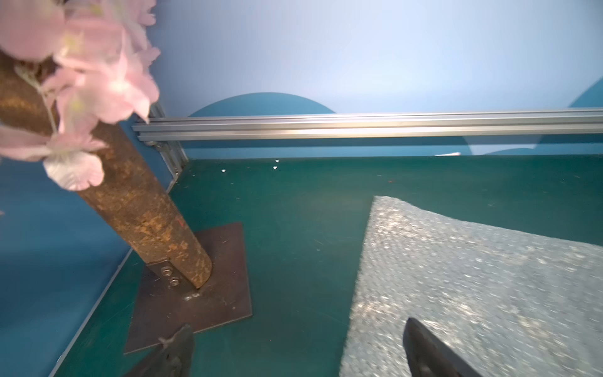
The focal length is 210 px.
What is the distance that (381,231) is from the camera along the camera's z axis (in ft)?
0.977

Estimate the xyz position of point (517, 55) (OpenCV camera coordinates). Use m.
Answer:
(0.359, -0.213, 0.346)

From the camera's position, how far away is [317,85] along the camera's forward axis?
1.275ft

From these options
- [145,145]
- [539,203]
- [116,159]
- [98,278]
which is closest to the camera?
[116,159]

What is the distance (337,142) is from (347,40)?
6.29 inches

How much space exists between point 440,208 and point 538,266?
11.9 centimetres

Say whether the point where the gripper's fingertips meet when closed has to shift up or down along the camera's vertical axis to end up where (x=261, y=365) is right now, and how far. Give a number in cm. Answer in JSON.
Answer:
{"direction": "down", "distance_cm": 11.1}

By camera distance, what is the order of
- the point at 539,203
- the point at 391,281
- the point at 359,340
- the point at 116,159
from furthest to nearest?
the point at 539,203, the point at 391,281, the point at 359,340, the point at 116,159

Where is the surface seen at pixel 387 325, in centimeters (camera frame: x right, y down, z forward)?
(9.4, 13.2, 22.4)

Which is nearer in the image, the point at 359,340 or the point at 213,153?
the point at 359,340

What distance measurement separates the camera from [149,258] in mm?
199

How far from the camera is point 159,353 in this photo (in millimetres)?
71

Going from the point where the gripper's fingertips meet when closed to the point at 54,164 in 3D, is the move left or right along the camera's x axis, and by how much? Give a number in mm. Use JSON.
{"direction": "left", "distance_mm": 124}

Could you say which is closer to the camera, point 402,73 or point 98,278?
point 98,278

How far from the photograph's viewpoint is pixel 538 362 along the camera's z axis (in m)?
0.200

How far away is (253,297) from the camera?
253 mm

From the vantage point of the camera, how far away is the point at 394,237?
29.2 cm

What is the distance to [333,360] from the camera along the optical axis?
8.25 inches

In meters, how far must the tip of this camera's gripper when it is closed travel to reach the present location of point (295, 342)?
0.158

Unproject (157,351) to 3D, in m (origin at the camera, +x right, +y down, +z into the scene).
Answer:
(-0.049, 0.051, 0.072)

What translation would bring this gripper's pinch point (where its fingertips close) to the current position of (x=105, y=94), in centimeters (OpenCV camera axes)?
(-9.4, -9.6, 0.7)

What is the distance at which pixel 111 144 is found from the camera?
0.452ft

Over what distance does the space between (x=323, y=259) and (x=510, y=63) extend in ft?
1.439

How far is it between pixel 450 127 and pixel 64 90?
18.63 inches

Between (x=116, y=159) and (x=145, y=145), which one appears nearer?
(x=116, y=159)

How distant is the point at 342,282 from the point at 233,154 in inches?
12.65

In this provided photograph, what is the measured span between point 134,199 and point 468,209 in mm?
414
